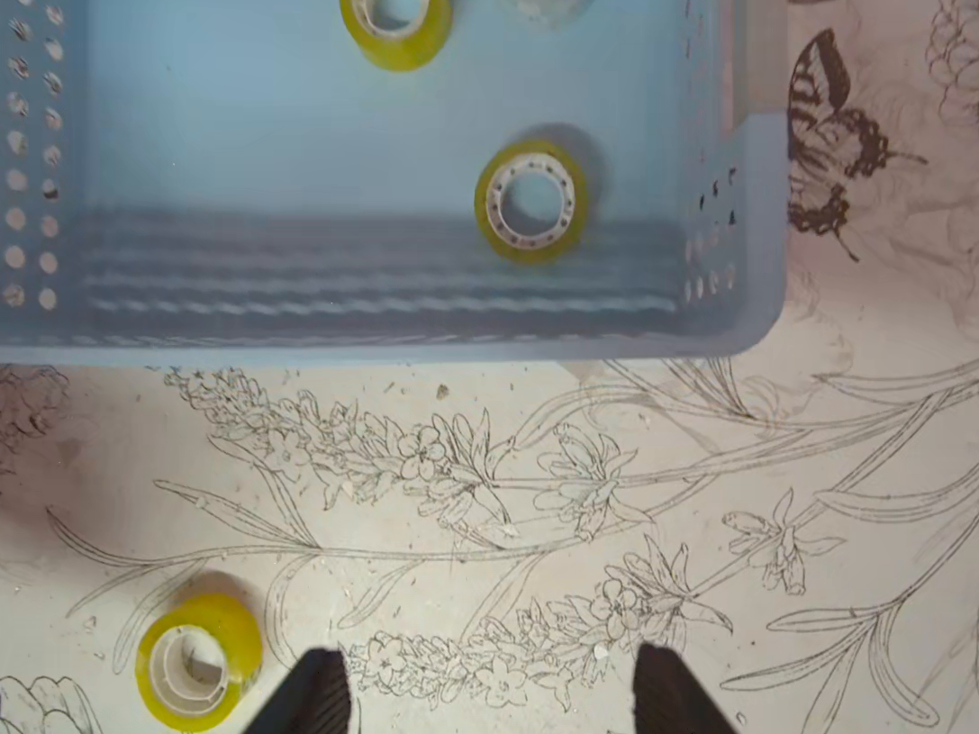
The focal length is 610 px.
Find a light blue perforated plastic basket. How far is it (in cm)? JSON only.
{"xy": [224, 191], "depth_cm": 27.8}
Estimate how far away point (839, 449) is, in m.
0.246
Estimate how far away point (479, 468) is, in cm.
26.2
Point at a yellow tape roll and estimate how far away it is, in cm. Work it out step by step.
Position in the image: (200, 653)
Endpoints: (150, 627), (243, 692)
Size in the image = sqrt((243 - 150)^2 + (692 - 627)^2) = 113 px
True size: about 4.8 cm
Depth = focal length * true size / size in the image = 610 * 4.8 / 113 = 25.9 cm
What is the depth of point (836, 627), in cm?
24.4
